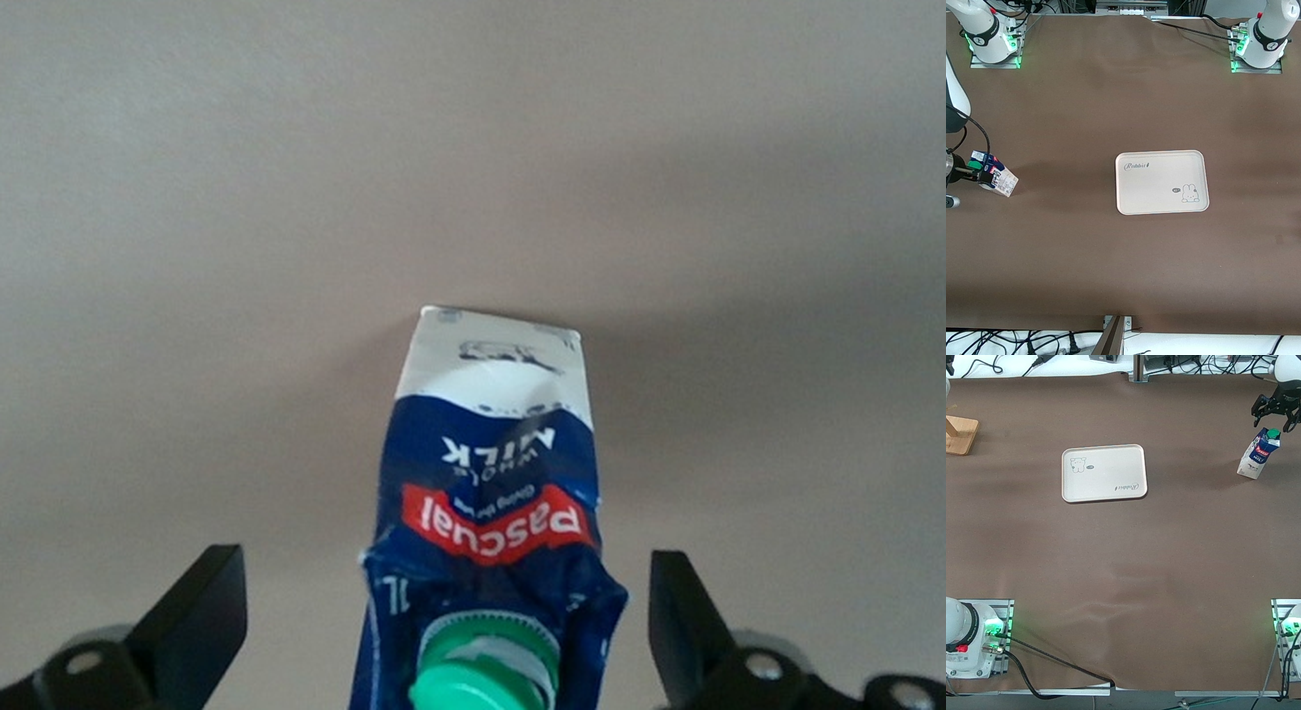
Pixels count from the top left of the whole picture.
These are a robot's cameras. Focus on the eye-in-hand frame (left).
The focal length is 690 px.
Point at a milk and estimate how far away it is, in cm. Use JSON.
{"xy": [496, 457], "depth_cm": 19.7}
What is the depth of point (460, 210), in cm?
30.9
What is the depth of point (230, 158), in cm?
30.3
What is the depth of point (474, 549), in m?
0.17
